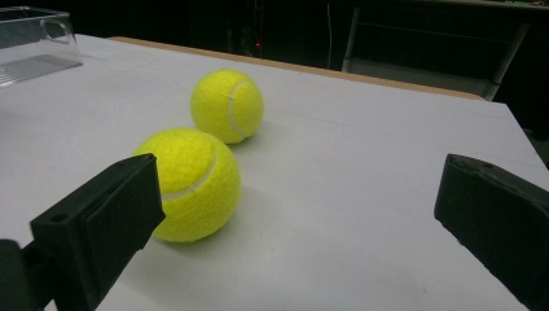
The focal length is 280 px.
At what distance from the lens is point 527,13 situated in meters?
1.13

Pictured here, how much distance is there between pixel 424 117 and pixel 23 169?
0.40m

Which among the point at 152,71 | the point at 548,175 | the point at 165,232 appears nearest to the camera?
the point at 165,232

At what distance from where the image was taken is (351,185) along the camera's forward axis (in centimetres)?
22.6

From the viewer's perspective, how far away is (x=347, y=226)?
19.2 centimetres

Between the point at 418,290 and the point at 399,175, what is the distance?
0.11 m

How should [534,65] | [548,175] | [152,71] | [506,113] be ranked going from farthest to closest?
1. [534,65]
2. [152,71]
3. [506,113]
4. [548,175]

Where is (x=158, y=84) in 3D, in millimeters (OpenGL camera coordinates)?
(-156, 97, -381)

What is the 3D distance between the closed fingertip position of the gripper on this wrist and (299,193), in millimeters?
106

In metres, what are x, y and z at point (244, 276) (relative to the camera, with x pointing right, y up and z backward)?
(-0.016, -0.068, -0.157)

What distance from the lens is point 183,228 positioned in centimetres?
14.3

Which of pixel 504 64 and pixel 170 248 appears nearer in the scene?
pixel 170 248

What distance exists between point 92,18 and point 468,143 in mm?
1302

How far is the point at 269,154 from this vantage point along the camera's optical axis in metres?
0.26

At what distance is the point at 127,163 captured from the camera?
81 millimetres

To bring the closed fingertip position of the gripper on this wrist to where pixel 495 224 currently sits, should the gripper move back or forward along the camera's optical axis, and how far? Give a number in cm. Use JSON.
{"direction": "back", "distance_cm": 4.2}

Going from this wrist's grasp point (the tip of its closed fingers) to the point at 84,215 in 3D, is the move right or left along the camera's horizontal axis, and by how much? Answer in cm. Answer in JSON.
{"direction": "left", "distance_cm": 4.8}

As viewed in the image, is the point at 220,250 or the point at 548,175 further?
the point at 548,175

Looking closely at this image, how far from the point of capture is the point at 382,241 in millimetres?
182

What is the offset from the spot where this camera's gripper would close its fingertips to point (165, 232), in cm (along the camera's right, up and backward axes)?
(-6.5, -3.1, -3.3)

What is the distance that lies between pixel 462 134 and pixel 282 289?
26.9cm

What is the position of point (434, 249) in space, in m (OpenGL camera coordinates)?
(0.103, -0.060, -0.179)

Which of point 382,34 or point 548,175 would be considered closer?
point 548,175

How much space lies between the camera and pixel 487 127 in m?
0.32

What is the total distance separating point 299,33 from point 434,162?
1522mm

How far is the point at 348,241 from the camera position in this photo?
18.1 cm

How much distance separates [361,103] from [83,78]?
0.38 meters
